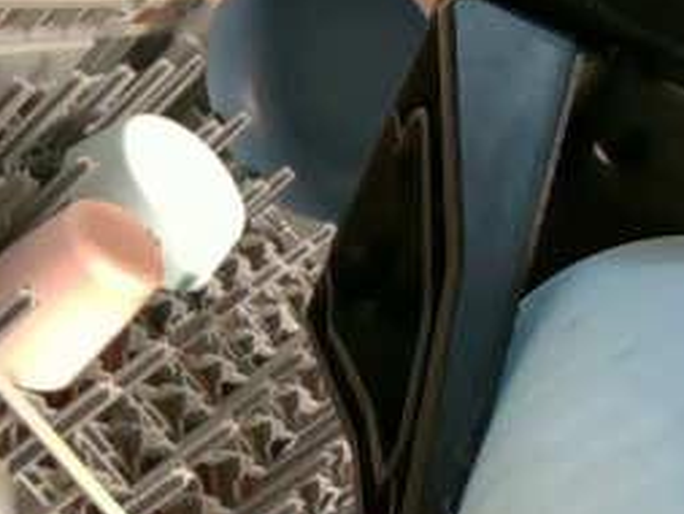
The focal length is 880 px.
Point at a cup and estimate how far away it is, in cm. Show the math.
Pixel: (85, 261)
Edge pixels: (17, 242), (113, 338)
Size in pixels = √((113 - 17)² + (338 - 242)²) = 136 px
True size ≈ 6.4 cm
Distance = focal length × true size / size in pixels = 880 × 6.4 / 136 = 41.4 cm
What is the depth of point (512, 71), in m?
0.12
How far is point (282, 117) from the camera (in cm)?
69.8
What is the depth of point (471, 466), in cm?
10.3
